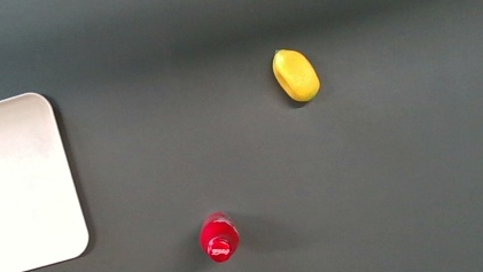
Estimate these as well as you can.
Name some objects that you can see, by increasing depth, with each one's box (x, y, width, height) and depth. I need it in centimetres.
1. red bottle: [200, 212, 40, 51]; 53.8 cm
2. yellow mango: [272, 49, 49, 53]; 65.7 cm

